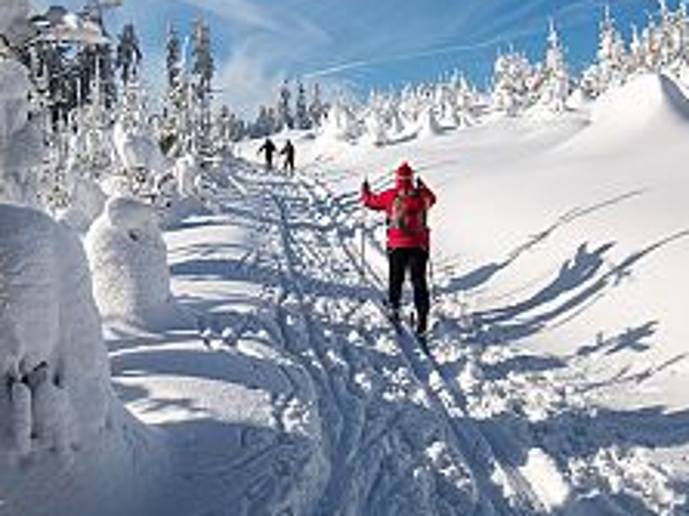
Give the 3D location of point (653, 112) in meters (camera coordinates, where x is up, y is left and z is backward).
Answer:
(4.13, -8.68, -21.80)

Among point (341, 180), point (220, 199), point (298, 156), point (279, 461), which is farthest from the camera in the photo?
point (298, 156)

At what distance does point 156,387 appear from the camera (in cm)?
670

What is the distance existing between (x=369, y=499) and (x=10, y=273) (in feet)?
8.37

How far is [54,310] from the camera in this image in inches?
167

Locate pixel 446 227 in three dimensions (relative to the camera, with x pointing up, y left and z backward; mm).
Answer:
(730, -2274, -17603)

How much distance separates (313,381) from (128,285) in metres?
3.55

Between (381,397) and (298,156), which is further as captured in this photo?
(298,156)

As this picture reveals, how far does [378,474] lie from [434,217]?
1424 centimetres

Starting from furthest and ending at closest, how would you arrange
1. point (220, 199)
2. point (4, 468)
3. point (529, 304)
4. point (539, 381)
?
point (220, 199) → point (529, 304) → point (539, 381) → point (4, 468)

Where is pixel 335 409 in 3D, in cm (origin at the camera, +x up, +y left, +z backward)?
(-128, 9, -679)

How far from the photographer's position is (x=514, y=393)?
24.1 ft

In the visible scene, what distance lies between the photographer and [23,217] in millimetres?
4245

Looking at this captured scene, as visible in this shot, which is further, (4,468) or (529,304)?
(529,304)

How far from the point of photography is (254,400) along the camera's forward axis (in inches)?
257

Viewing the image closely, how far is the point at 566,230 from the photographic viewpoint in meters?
12.9

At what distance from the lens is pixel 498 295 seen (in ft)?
38.5

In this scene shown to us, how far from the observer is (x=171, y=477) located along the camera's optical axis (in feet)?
15.9

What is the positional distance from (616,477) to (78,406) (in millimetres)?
3548

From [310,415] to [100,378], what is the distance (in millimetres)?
2258

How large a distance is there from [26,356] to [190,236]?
630 inches

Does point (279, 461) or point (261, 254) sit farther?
point (261, 254)

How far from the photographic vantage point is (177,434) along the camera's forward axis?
5.45 m
